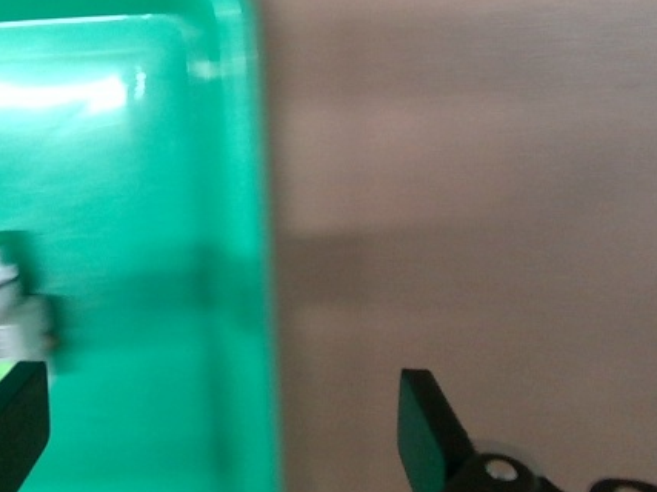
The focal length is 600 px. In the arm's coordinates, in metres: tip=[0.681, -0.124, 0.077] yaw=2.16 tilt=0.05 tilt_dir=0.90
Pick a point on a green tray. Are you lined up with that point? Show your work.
Green tray: at (254, 263)
Spot straight below the gripper: (232, 318)
Gap right in the image: about 0.009 m
Gap up in the image: about 0.024 m
Image right, in the arm's axes = (cos(yaw), sin(yaw)) = (cos(2.16), sin(2.16)) = (-0.556, 0.831)
Image up, in the arm's axes = (-sin(yaw), cos(yaw)) = (-0.831, -0.556)
Move = gap right * image right + gap up * image up = 0.009 * (-0.556, 0.831) + 0.024 * (-0.831, -0.556) = (-0.025, -0.006) m
Target = tip + move = (0.681, -0.124) + (-0.025, -0.006) = (0.656, -0.130) m
Distance to move = sqrt((-0.025)^2 + (-0.006)^2) = 0.026 m
Lined up (within 0.02 m)? 0.026 >= 0.02, so no
